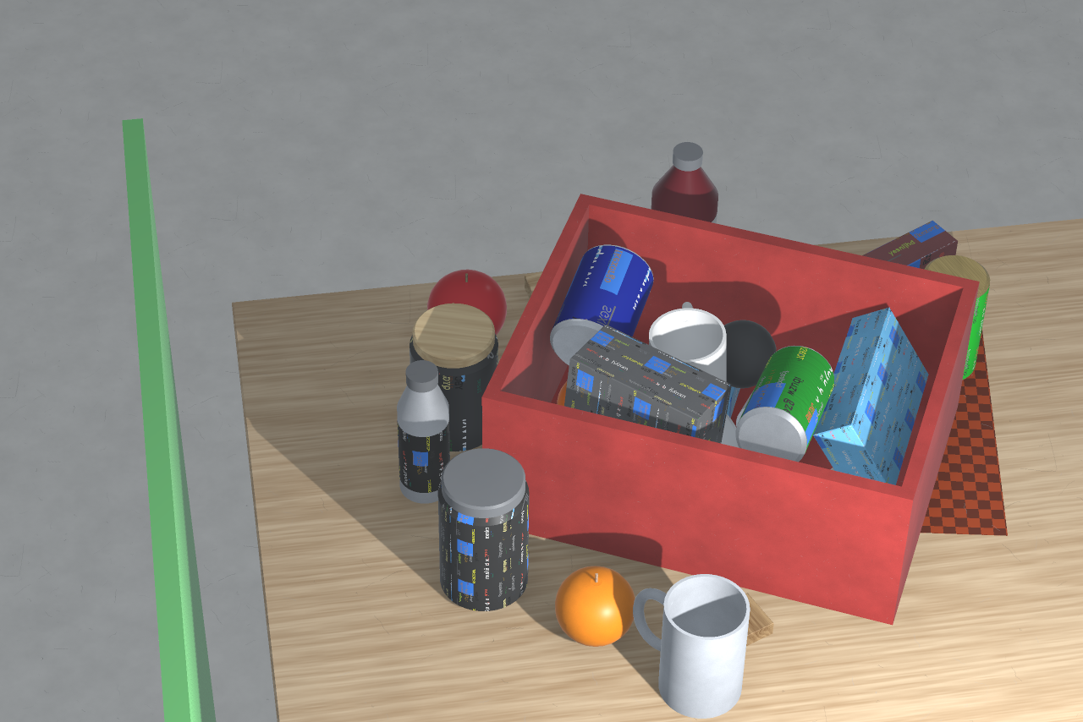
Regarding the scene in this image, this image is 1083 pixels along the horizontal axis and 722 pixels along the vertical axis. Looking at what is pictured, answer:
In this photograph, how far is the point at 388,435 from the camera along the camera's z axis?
2581 mm

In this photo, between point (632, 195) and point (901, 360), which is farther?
point (632, 195)

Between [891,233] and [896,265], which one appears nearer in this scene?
[896,265]

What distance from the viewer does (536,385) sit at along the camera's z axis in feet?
8.295

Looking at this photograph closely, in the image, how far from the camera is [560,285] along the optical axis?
2.532 meters

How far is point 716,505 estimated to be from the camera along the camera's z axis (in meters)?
2.380

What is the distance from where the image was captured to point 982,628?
2413 millimetres

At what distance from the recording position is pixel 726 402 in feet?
7.907

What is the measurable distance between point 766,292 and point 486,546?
42.5 centimetres

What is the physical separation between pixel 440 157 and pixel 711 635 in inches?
71.81

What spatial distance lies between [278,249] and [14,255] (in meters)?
0.392

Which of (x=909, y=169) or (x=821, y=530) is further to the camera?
(x=909, y=169)

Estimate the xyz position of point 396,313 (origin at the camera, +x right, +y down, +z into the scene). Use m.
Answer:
(-0.150, -0.049, 2.707)

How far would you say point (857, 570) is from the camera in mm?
2379

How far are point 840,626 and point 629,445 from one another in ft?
0.865

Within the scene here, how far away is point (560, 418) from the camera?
2367 mm

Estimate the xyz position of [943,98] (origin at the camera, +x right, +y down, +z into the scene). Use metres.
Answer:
(0.645, -0.421, 4.190)
